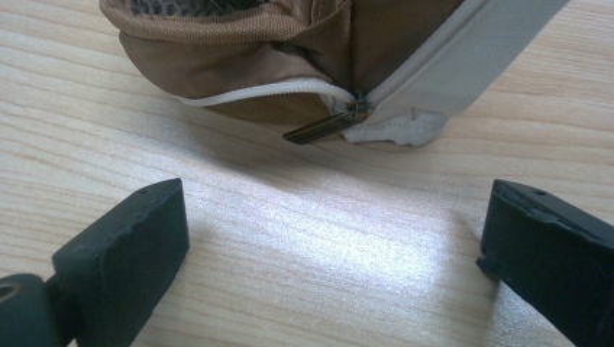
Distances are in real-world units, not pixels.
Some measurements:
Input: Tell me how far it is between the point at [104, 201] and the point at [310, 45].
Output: approx 3.4 inches
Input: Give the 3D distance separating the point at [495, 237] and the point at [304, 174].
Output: About 2.4 inches.
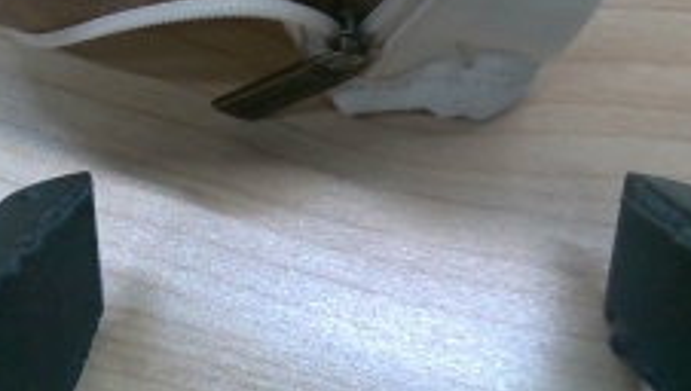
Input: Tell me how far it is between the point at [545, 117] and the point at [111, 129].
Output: approx 3.2 inches
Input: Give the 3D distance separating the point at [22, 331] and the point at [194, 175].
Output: About 2.1 inches.
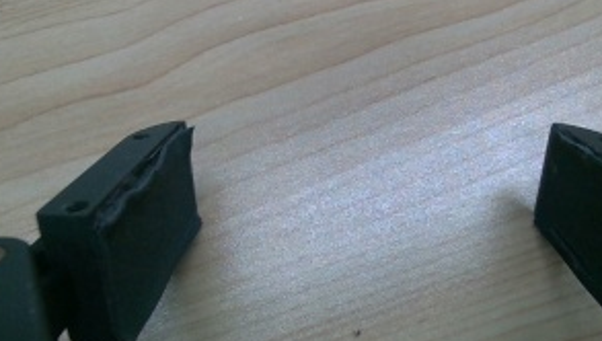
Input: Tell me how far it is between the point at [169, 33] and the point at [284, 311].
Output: approx 3.3 inches
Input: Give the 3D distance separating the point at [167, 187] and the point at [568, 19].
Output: About 4.7 inches.
